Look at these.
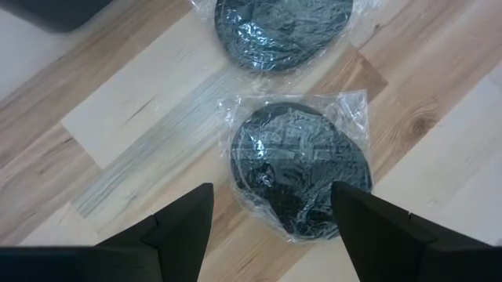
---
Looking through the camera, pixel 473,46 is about 0.193 m away.
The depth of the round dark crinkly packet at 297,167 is 0.169 m.
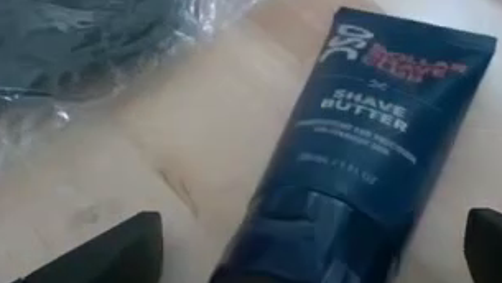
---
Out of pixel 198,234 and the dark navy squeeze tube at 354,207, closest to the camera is the dark navy squeeze tube at 354,207.
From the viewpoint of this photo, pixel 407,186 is 0.103 m away.
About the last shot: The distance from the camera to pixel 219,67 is 0.147 m.
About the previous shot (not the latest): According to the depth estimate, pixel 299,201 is 0.165 m from the camera.
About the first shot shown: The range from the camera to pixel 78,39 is 0.173 m.
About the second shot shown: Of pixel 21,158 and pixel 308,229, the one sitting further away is pixel 21,158.
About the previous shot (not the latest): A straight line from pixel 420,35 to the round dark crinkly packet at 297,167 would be 0.140 m long.
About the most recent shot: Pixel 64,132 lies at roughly 0.131 m from the camera.
